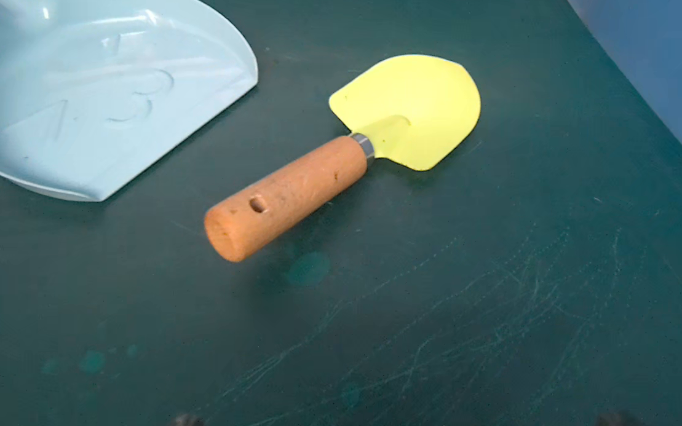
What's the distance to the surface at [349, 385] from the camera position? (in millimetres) 170 mm.
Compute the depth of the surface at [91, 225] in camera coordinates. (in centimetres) 21.5 cm.
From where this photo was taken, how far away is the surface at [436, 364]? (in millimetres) 175 mm.
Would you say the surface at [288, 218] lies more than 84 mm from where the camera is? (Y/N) Y.
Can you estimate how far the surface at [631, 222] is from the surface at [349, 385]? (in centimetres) 18.6 cm.
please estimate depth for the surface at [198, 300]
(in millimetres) 192 mm.
